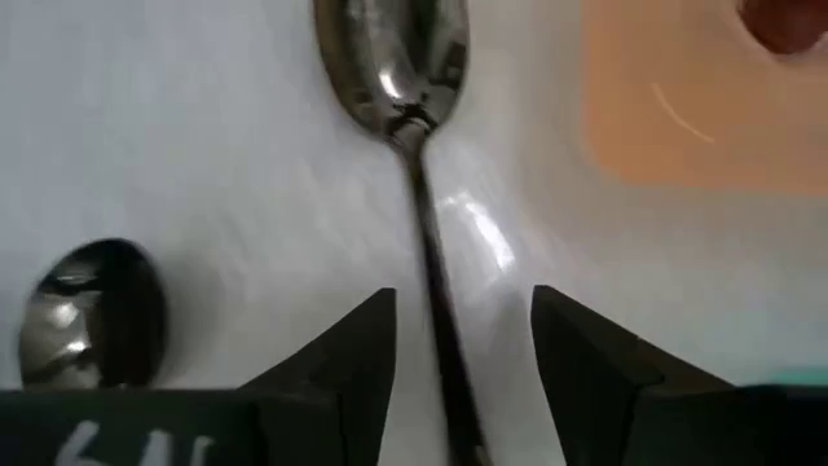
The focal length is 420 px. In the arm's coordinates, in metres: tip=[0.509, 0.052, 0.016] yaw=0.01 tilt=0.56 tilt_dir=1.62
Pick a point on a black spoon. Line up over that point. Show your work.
Black spoon: pixel (414, 118)
Spot straight below the gripper: (456, 309)
Offset right in the picture ≈ -0.011 m
Offset up in the picture ≈ 0.055 m
Picture right, in the arm's axes = (cos(yaw), sin(yaw)) = (cos(0.01), sin(0.01)) = (1.000, 0.010)
Picture up, in the arm's axes = (-sin(yaw), cos(yaw)) = (-0.010, 1.000)
Move = offset right × picture right + offset up × picture up = -0.011 × (1.000, 0.010) + 0.055 × (-0.010, 1.000) = (-0.012, 0.055) m
Goal = tip + move = (0.509, 0.052) + (-0.012, 0.055) = (0.497, 0.107) m
Length of the move = √((-0.012)² + 0.055²) = 0.056 m
Lined up to begin with (within 0.02 m)? 0.056 ≥ 0.02, so no
